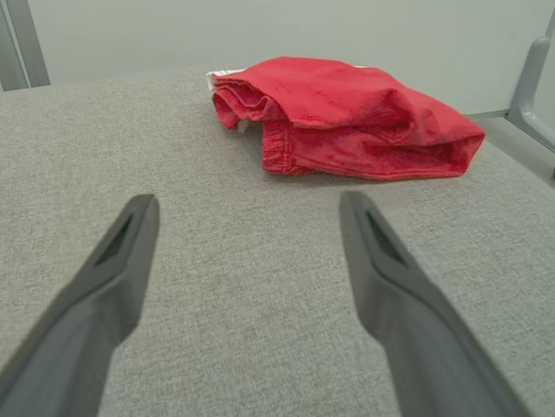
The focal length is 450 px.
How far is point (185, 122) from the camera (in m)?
0.366
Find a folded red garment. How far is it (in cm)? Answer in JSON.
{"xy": [351, 118], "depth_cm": 27.1}
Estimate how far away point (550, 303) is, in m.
0.227
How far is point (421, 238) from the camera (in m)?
0.258
